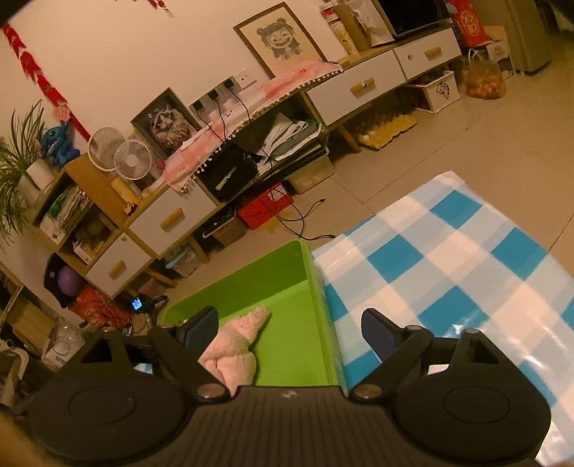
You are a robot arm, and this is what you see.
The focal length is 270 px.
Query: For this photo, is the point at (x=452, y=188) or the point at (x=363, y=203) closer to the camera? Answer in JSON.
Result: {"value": "point at (x=452, y=188)"}
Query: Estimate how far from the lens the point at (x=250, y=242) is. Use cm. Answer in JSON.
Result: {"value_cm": 112.9}
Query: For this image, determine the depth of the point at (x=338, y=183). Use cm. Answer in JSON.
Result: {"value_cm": 106.5}
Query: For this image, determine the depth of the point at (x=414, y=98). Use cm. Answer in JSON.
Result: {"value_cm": 109.2}
